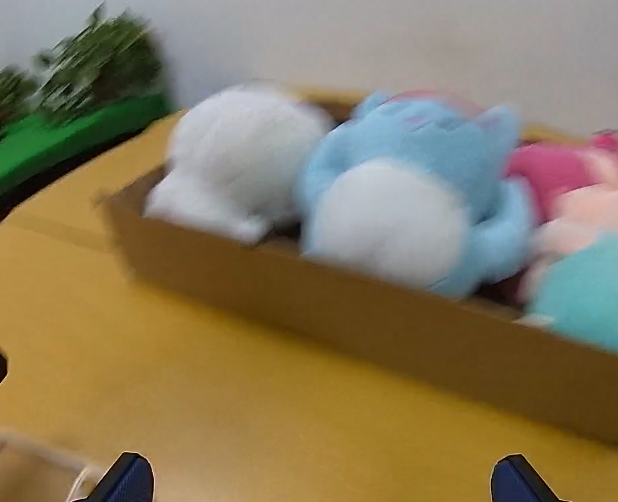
Question: Depth reading at pixel 606,85? Reply in plain English.
Answer: Somewhere near 68.6 cm.

Question: Distance from camera: which is greater, pixel 127,243 or pixel 367,375? Reply in plain English.
Answer: Pixel 127,243 is the farther one.

Question: In this photo, does pixel 275,455 lie less than 45 cm from the point the shot was taken from?
Answer: Yep

Question: How far is pixel 192,382 away from pixel 454,169? Reply in plain English.
Answer: The distance is about 22.7 cm.

Question: So how far away from us is pixel 133,13 in this picture? Reply in plain English.
Answer: 122.8 cm, roughly.

Question: does pixel 192,382 exceed 40 cm in distance from the camera
Answer: Nope

Question: Less than 50 cm from the camera: is that where pixel 454,169 is?
Answer: Yep

Question: Measure the straight-line distance from pixel 606,85 to pixel 127,243. Reply in plain English.
Answer: approx 94.9 cm

